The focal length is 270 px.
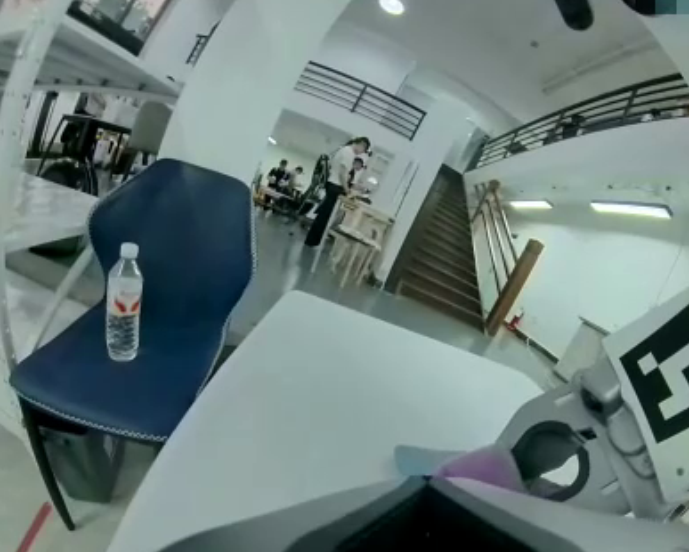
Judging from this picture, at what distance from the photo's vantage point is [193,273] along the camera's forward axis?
2.023 ft

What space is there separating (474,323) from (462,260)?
3.210ft

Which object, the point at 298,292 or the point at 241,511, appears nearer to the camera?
the point at 241,511

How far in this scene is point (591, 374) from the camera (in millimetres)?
101

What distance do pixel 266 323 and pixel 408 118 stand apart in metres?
6.165

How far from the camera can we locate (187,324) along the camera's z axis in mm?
612

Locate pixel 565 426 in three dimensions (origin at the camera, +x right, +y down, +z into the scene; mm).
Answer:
(139, 93, 115)

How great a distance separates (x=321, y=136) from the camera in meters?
5.355

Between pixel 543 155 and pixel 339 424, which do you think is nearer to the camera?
pixel 339 424

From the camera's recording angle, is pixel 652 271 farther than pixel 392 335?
Yes

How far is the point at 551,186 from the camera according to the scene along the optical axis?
128.30 inches

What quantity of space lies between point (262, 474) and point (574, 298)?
3.798 metres

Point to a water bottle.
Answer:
(125,301)

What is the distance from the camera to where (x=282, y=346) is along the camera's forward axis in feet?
1.049

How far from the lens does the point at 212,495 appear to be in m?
0.121

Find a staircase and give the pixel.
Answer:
(429, 237)

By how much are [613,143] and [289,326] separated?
343.2 centimetres

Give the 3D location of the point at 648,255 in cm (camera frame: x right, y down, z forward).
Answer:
(322.0, -47.8, 181.5)

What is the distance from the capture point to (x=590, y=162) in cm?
221.7
